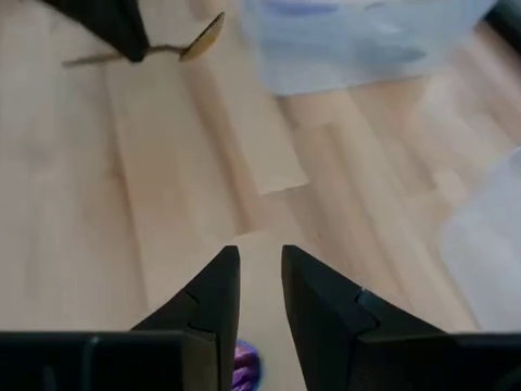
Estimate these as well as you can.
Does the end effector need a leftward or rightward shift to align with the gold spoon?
left

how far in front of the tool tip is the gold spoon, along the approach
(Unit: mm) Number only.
263

